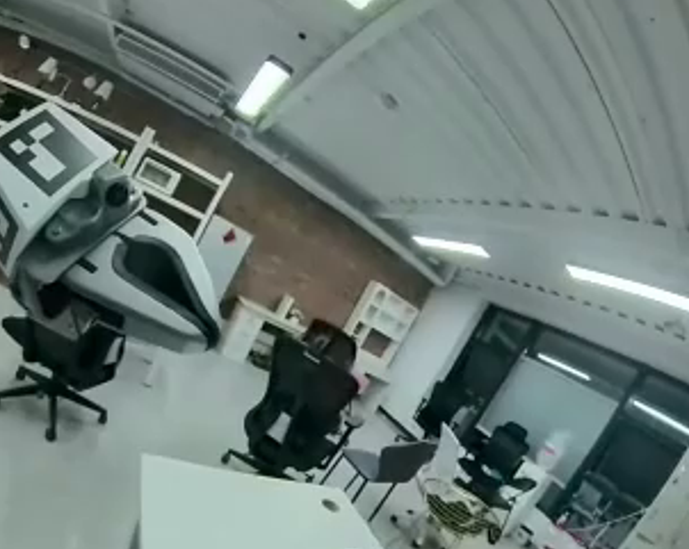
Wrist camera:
**Question:** I want to know how far point (x=448, y=76) is from point (x=649, y=531).
(a) 6.71 m
(b) 1.31 m
(c) 2.26 m
(d) 3.89 m
**Answer:** d

**Question:** Is point (x=489, y=354) nearer to the point the photo was taken from than point (x=619, y=381)?
(a) No
(b) Yes
**Answer:** a

**Question:** For this photo, is point (x=443, y=504) or point (x=448, y=76) closer to the camera?
(a) point (x=443, y=504)
(b) point (x=448, y=76)
**Answer:** a

**Question:** Can you tell how far point (x=612, y=381) is from the camera?
(a) 3.30 m
(b) 1.57 m
**Answer:** a

**Question:** Any idea how far point (x=384, y=165) is from point (x=489, y=354)?
(a) 5.28 m
(b) 9.15 m
(c) 3.05 m
(d) 1.76 m
**Answer:** c

**Question:** I want to know how far point (x=384, y=165) is from the camera.
(a) 3.94 m
(b) 2.13 m
(c) 7.31 m
(d) 13.55 m
**Answer:** a

**Question:** Distance of point (x=649, y=531) from the lens?
(a) 7.07 m
(b) 1.74 m
(c) 3.51 m
(d) 14.24 m
**Answer:** b

**Question:** How distant is point (x=443, y=504) from point (x=612, y=381)?
(a) 1.38 m
(b) 3.02 m
**Answer:** b

